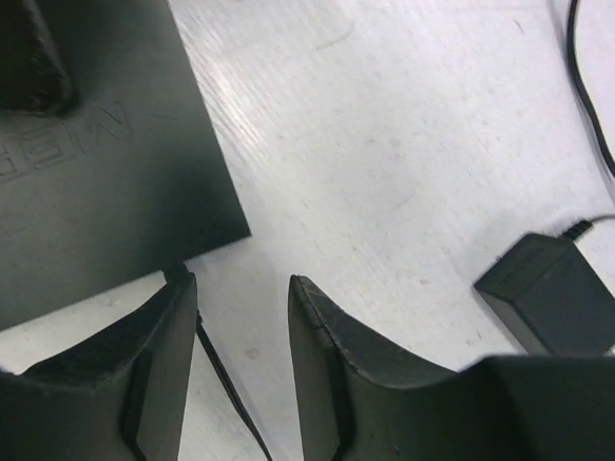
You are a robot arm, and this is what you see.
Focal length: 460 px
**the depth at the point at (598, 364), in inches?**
1.4

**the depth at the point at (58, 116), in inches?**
5.1

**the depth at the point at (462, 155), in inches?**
7.6

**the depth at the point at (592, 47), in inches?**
7.9

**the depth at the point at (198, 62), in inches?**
6.3

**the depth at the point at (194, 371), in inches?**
7.0

